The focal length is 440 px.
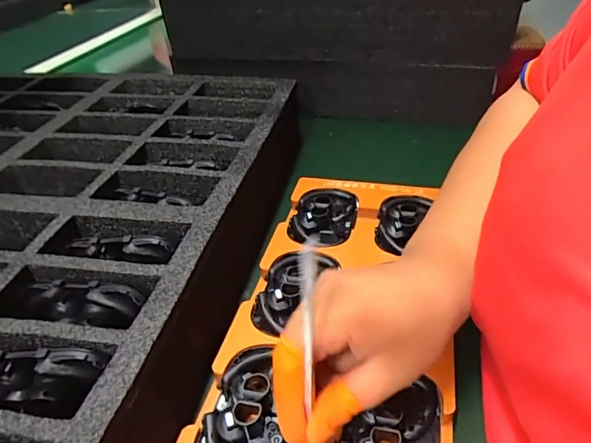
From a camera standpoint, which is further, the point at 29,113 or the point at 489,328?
the point at 29,113

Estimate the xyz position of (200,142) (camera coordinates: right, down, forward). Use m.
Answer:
(-0.086, -0.073, 0.406)

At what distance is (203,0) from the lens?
1.877 feet

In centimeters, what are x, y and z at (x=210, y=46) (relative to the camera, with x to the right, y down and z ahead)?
(-11.1, -23.3, 58.4)

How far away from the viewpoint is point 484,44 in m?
0.501

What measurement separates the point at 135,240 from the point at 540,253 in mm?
244

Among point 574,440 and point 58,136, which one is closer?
point 574,440

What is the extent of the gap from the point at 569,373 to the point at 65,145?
0.443m

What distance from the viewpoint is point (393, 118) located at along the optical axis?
58.8 centimetres

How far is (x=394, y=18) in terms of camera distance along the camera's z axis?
510 millimetres

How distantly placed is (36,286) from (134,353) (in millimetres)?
95

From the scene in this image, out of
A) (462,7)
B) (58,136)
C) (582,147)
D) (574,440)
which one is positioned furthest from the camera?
(462,7)

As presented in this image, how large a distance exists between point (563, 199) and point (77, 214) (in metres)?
0.311

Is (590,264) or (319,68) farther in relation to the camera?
(319,68)

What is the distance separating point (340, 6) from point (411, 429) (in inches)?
18.63

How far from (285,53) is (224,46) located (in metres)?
0.082

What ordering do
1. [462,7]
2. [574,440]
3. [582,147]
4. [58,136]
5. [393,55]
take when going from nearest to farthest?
[574,440], [582,147], [58,136], [462,7], [393,55]

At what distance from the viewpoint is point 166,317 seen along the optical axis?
0.800 feet

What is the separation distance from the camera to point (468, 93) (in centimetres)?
53.8

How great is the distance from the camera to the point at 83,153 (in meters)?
0.433

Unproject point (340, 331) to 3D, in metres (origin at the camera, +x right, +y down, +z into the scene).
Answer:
(0.023, 0.055, 0.218)

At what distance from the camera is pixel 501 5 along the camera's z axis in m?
0.473

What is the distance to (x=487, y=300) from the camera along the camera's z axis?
0.219m
